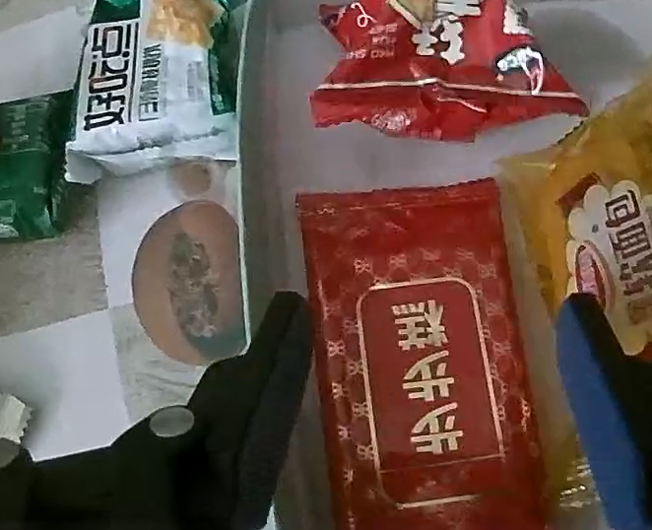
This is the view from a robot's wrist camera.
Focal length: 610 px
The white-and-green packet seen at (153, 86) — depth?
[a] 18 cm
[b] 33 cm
a
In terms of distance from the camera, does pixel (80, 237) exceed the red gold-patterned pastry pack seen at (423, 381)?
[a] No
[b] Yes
b
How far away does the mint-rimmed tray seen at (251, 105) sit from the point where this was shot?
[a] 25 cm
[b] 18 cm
b
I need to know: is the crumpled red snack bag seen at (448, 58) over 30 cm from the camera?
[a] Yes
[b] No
b
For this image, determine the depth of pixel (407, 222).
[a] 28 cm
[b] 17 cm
b
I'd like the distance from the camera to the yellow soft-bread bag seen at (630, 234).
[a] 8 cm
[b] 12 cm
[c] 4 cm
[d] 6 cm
b
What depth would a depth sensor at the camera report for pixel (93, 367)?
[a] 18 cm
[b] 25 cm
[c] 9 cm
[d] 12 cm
a
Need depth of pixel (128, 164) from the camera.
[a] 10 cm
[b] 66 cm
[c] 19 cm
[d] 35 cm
c
